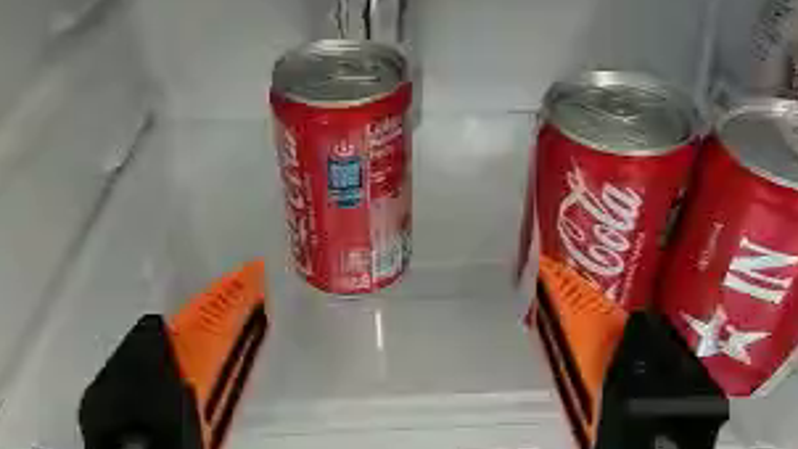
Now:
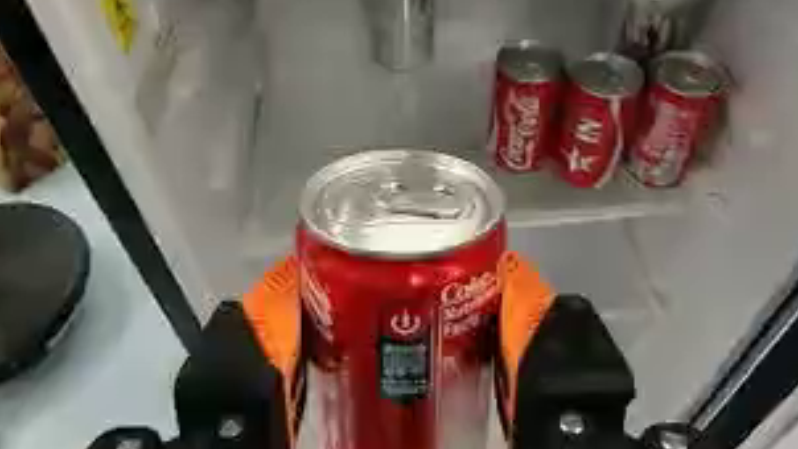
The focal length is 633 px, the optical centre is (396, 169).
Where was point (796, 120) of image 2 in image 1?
out of view
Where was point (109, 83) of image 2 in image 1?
out of view
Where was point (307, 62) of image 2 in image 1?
[218, 135]
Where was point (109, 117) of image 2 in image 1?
out of view
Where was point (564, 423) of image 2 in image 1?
on the gripper
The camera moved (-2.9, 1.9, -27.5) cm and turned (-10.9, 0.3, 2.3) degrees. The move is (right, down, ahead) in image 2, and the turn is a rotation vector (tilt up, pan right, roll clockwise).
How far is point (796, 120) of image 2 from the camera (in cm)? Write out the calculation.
Match in image 1: out of view, so can't triangulate
Depth by eye ≈ 41.5 cm
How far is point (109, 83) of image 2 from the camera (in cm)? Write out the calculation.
Match in image 1: out of view, so can't triangulate
Depth by eye ≈ 28.8 cm
